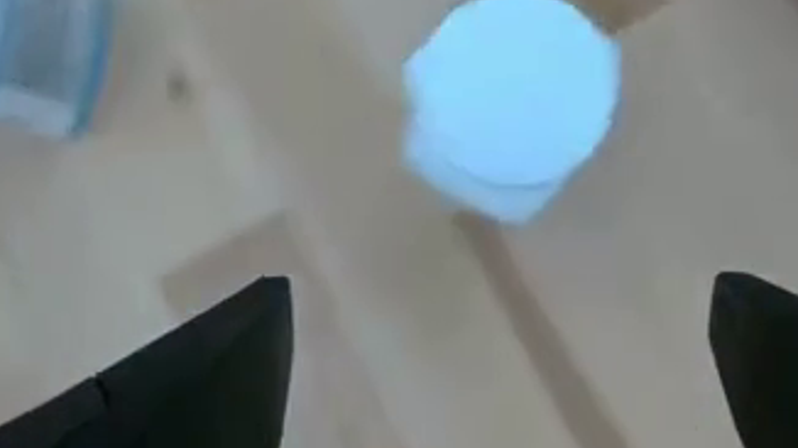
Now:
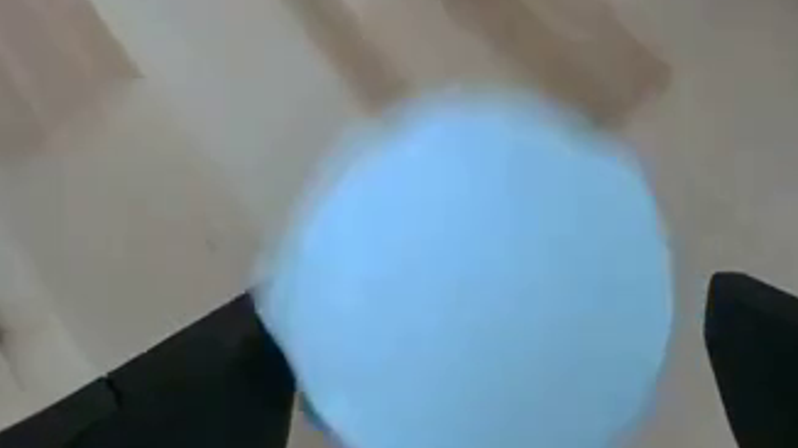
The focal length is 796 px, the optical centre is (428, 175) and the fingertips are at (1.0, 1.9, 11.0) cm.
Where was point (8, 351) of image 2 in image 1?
[187, 107]
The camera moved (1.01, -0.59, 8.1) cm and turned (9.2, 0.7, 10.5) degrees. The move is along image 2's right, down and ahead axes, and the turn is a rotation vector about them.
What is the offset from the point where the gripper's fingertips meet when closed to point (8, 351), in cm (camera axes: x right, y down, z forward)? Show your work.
Same point in image 1: (187, 107)
Lens distortion: small
Corrected for the turn = (187, 107) rotated by (-9.2, -0.7, -10.5) degrees = (179, 281)
Shift in x = 179 - 8 = 171 px
Pixels from centre = 179 - 428 = -249 px
Depth = (focal length * move right - pixels from centre * move ahead) / shift = (796 * 1.01 - (-249) * 8.1) / 171 = (803.96 - (-2016.9)) / 171 = 2820.86 / 171 = 16.5 cm
Right of the camera = (x - centre x) * depth / focal length = (8 - 428) * 16.5 / 796 = -8.7 cm
Down from the camera = (y - centre y) * depth / focal length = (351 - 175) * 16.5 / 796 = 3.6 cm
Offset = (right, down, depth) - fingertips = (-8.7, 3.6, 16.5) - (1.0, 1.9, 11.0) = (-9.7, 1.7, 5.5) cm
Would the fingertips close on that exact spot? no
